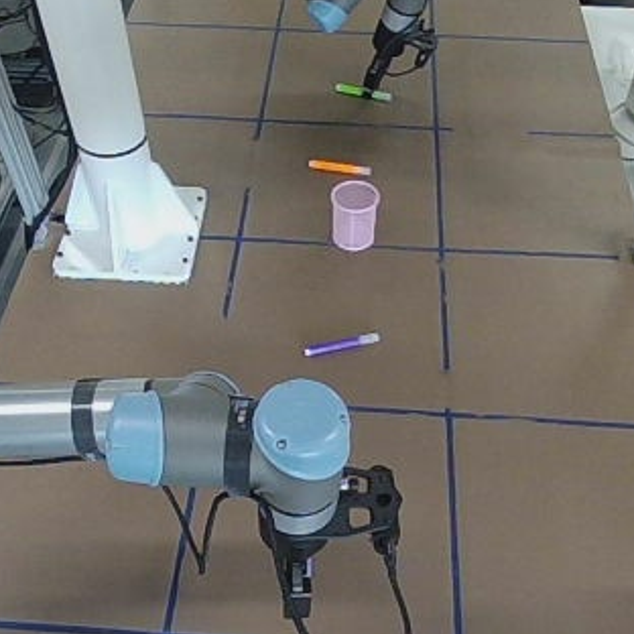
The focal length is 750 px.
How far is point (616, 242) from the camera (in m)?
1.477
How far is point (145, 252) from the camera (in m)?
1.443
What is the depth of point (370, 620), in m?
1.032
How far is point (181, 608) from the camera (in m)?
1.050
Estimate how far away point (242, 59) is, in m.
1.866
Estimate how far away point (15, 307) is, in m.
1.376
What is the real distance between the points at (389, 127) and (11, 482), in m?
1.137
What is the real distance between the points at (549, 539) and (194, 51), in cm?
149.2
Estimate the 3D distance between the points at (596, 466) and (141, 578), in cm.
71.9
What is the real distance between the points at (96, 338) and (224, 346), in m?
0.231
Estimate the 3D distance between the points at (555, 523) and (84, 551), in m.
0.698
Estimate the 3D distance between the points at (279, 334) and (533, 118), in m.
0.868
